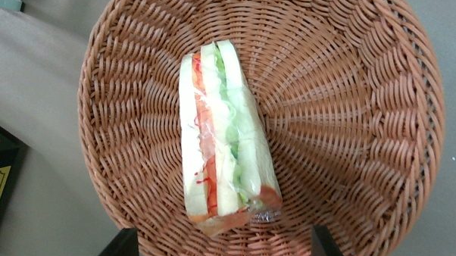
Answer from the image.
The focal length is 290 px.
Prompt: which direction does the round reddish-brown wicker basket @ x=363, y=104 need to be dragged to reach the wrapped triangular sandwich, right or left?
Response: left

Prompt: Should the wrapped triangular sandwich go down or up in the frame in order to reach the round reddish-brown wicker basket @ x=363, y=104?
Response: up

